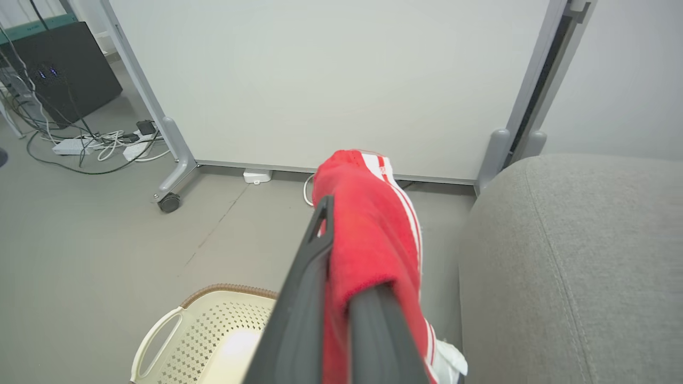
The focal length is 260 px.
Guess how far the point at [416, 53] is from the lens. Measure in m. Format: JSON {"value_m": 0.544}
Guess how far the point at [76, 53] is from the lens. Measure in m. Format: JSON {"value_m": 1.432}
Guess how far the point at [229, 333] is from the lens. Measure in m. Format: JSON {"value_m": 0.522}
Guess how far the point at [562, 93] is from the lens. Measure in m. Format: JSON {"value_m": 0.533}
